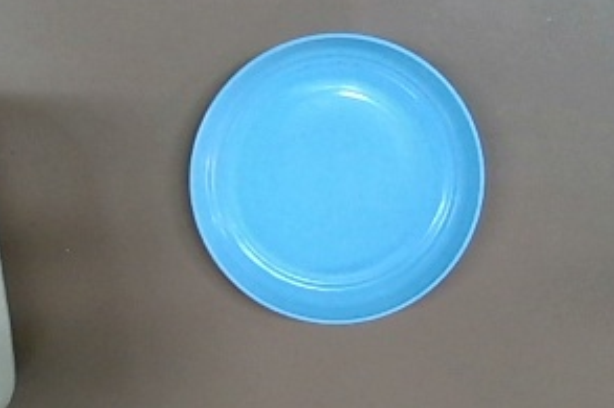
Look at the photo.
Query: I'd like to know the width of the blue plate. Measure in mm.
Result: 199 mm
